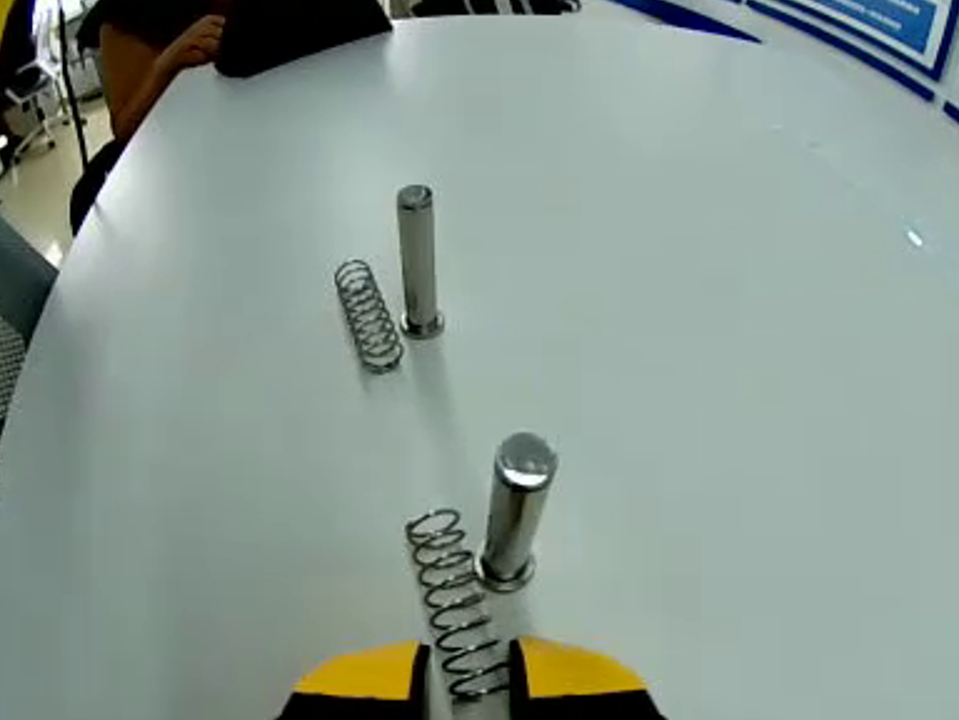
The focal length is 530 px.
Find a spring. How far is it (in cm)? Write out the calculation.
Pixel: (453, 593)
Edges: (426, 614), (486, 595)
Size in pixels = √((486 − 426)² + (614 − 595)²) = 63 px
Physical size ≈ 1.7 cm
Depth = focal length × physical size ÷ size in pixels = 530 × 1.7 ÷ 63 = 14.3 cm
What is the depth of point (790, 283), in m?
0.23
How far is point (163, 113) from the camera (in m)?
0.39
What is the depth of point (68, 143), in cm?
239.4
